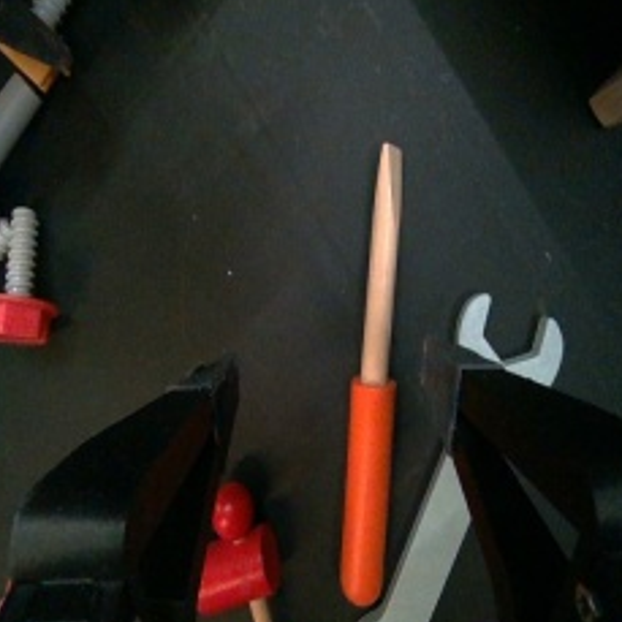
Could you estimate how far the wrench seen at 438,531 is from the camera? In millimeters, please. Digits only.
194

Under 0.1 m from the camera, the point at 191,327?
no

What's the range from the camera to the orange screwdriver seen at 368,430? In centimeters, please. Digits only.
18.6

